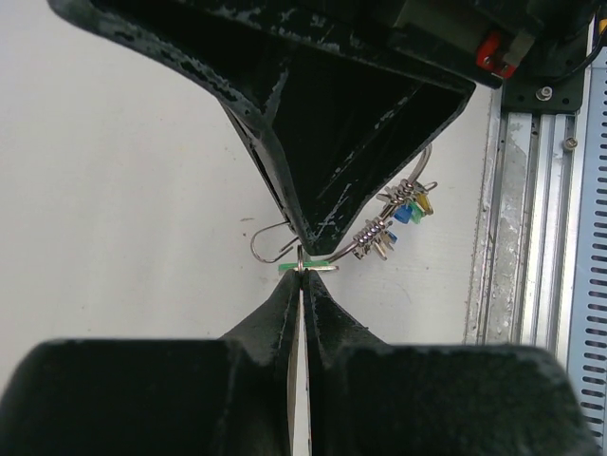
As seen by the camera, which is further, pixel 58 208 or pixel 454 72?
pixel 58 208

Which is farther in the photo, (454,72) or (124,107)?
(124,107)

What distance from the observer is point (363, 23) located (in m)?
0.070

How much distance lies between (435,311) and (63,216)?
1.438 feet

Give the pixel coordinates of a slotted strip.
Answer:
(593,313)

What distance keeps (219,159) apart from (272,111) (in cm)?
35.4

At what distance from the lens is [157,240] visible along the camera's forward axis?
0.418 meters

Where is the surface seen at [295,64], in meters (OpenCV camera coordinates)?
(-0.002, -0.037, 0.083)

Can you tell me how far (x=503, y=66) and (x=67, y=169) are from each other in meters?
0.500

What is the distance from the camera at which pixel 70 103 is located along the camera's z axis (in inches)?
18.47

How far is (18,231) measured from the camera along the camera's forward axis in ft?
1.495

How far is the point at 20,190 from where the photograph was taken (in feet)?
1.523

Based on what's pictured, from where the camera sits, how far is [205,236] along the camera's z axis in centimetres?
40.8

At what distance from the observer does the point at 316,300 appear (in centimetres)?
10.6

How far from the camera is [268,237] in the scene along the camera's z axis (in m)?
0.394

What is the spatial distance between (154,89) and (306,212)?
15.98 inches

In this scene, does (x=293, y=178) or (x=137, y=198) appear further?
(x=137, y=198)

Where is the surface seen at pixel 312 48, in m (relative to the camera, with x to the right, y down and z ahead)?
(0.002, -0.041, 0.084)
